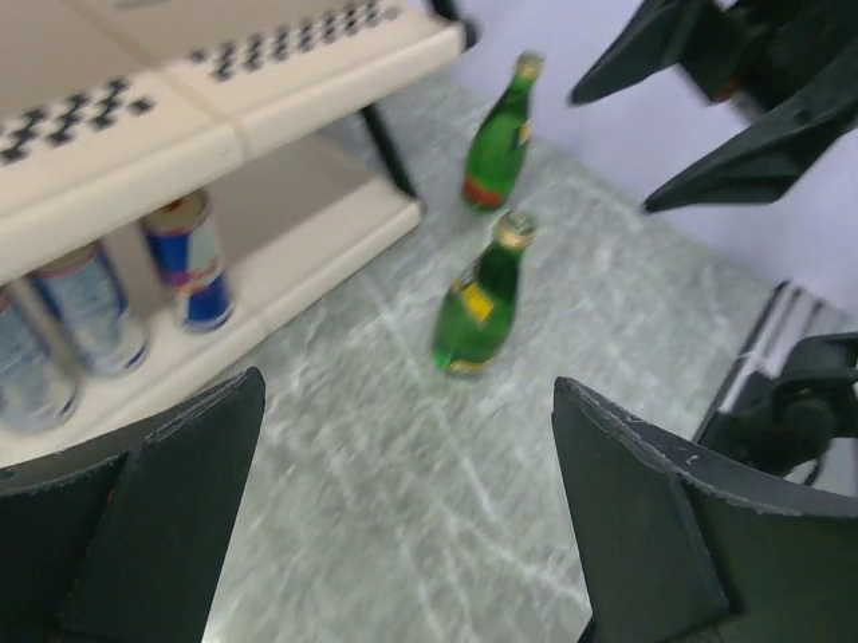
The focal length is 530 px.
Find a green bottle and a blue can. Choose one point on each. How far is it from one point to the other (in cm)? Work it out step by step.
Green bottle: at (477, 308), depth: about 42.8 cm
Blue can: at (180, 231), depth: about 36.0 cm
Difference across the image: about 21.8 cm
Depth difference = 42.8 - 36.0 = 6.8 cm
Distance = sqrt(difference across the image^2 + depth difference^2) = sqrt(21.8^2 + 6.8^2) = 22.8 cm
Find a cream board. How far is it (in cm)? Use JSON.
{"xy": [309, 237], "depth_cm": 54.8}
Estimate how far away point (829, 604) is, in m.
0.051
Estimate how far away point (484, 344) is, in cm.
46.1
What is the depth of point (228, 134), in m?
0.311
